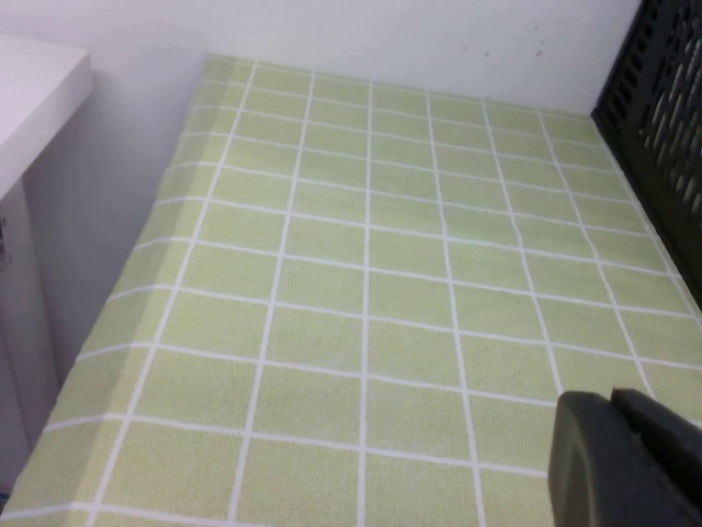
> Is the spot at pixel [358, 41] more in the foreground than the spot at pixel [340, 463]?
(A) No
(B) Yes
A
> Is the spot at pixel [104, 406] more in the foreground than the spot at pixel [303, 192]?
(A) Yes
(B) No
A
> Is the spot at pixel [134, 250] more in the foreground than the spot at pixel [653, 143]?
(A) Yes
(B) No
A
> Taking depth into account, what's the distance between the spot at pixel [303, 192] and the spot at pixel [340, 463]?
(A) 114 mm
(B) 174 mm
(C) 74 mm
B
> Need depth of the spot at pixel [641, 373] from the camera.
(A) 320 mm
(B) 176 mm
A
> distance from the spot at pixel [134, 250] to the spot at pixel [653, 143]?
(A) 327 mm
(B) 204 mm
A
